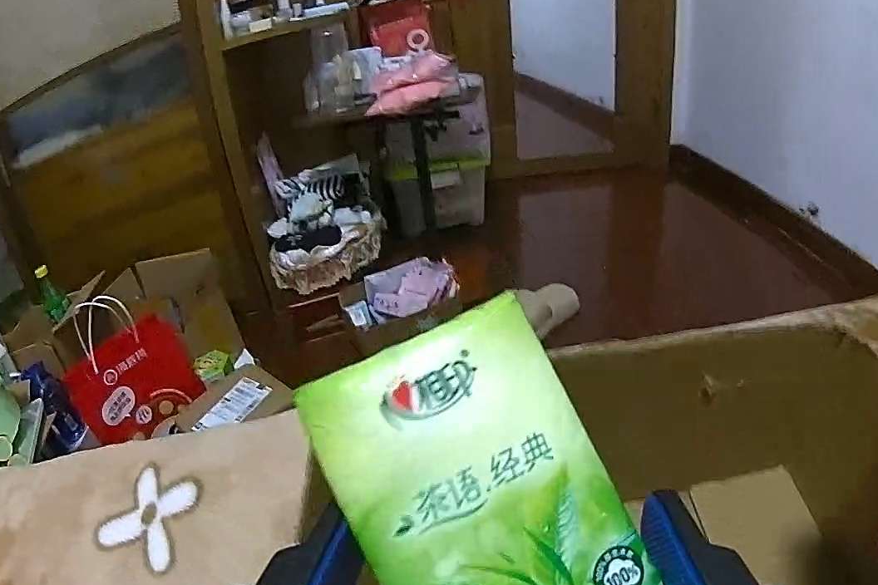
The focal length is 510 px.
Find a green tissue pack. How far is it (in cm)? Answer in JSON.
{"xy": [480, 507], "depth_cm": 9.3}
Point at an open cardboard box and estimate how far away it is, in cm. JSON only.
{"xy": [721, 341], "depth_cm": 20.9}
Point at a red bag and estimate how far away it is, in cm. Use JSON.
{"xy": [130, 374], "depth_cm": 69.4}
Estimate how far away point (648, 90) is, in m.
1.728
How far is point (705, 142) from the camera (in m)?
1.753
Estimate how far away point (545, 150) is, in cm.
187.2
